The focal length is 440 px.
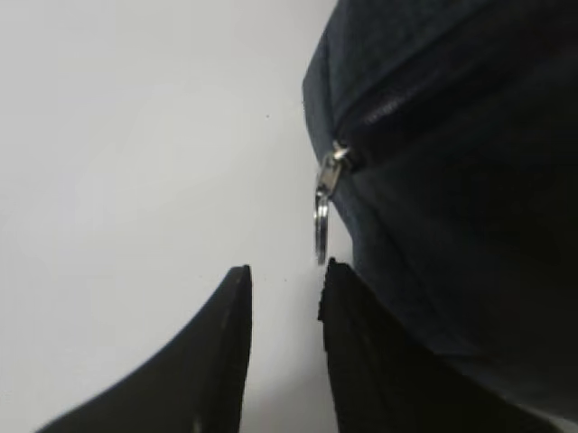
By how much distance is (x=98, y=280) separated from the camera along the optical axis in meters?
0.204

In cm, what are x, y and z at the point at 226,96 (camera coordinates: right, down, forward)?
(-3.5, -5.6, 23.8)

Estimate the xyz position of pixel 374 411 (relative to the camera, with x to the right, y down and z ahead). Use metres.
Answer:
(0.012, 0.031, 0.066)

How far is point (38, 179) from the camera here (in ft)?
0.742

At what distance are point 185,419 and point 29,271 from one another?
185 millimetres

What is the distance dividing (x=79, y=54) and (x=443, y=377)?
0.260 metres

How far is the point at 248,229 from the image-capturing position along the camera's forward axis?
209 mm

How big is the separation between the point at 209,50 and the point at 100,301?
0.475 ft

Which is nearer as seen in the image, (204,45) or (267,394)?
(267,394)

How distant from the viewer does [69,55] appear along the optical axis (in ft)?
0.837

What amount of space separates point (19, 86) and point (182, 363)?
239mm

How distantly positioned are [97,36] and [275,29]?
0.103m

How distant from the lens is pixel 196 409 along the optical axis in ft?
0.198

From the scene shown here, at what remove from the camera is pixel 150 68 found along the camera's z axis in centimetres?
24.8

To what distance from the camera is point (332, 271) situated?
11.0 cm

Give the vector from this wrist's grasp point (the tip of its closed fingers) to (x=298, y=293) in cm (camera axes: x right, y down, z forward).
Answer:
(0.4, 1.6, 7.5)

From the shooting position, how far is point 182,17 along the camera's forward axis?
261 millimetres

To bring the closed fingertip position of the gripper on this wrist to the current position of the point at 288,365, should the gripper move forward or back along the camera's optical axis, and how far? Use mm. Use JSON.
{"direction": "forward", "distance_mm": 64}

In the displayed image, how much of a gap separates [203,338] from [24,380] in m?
0.153

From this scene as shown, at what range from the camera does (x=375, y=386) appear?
2.64 inches

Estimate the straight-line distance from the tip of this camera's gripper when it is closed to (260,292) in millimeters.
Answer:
79

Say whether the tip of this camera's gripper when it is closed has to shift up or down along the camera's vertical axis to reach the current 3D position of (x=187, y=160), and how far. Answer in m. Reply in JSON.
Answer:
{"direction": "up", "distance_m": 0.046}

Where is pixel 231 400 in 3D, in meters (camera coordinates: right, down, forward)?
(-0.011, 0.038, 0.085)
